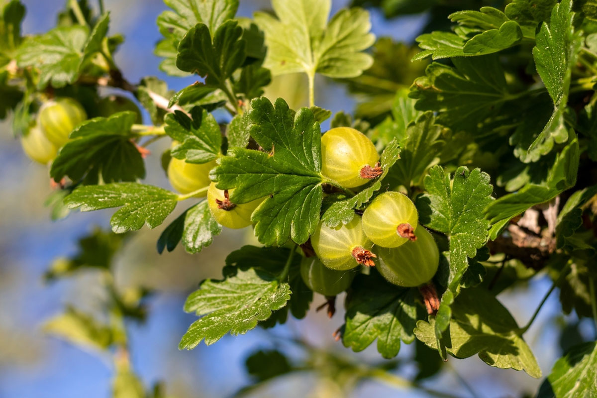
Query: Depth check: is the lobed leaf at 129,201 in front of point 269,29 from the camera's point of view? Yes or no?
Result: Yes
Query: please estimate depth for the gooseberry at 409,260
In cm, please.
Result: The depth is 18.5 cm.
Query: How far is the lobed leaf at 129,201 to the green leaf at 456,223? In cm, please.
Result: Somewhere around 8.3 cm.
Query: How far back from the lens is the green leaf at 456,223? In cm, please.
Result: 18.6 cm.
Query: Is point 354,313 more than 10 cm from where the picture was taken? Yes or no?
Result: Yes
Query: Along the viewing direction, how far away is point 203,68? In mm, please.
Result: It's about 204 mm away.
